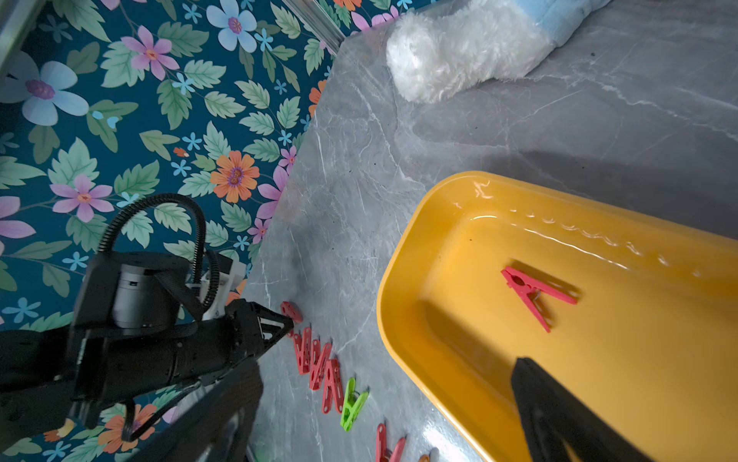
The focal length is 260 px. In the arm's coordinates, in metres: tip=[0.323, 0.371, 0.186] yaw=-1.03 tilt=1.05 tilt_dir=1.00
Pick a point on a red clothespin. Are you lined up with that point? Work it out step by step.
Red clothespin: pixel (532, 294)
Spot straight below the gripper: (504, 362)
Error right in the image ~ 0.032 m
Error up in the image ~ 0.049 m
Image right, in the arm's axes = (cos(yaw), sin(yaw)) = (cos(-1.03), sin(-1.03)) = (0.515, -0.857)
Image up, in the arm's axes = (-sin(yaw), cos(yaw)) = (0.857, 0.515)
Move = error right * image right + error up * image up = 0.032 * (0.515, -0.857) + 0.049 * (0.857, 0.515) = (0.058, -0.002) m
Target = tip + move = (0.323, 0.371) + (0.058, -0.002) = (0.381, 0.369) m
Distance to move = sqrt(0.058**2 + (-0.002)**2) = 0.058 m
Lined up (within 0.02 m)? 0.058 >= 0.02, so no
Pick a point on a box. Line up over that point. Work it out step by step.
Box: pixel (399, 280)
Spot straight below the gripper: (504, 362)
Error right in the image ~ -0.071 m
Error up in the image ~ 0.066 m
Image right, in the arm's axes = (cos(yaw), sin(yaw)) = (cos(-1.03), sin(-1.03)) = (0.515, -0.857)
Image up, in the arm's axes = (-sin(yaw), cos(yaw)) = (0.857, 0.515)
Move = error right * image right + error up * image up = -0.071 * (0.515, -0.857) + 0.066 * (0.857, 0.515) = (0.020, 0.095) m
Target = tip + move = (0.323, 0.371) + (0.020, 0.095) = (0.343, 0.466) m
Distance to move = sqrt(0.020**2 + 0.095**2) = 0.097 m
Lined up before the move (within 0.02 m)? 0.097 >= 0.02, so no
